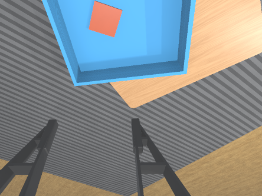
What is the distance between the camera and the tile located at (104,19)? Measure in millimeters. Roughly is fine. 280 mm
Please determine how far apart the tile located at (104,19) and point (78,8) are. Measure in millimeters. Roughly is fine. 46 mm
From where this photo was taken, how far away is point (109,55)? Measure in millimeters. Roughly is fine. 327 mm
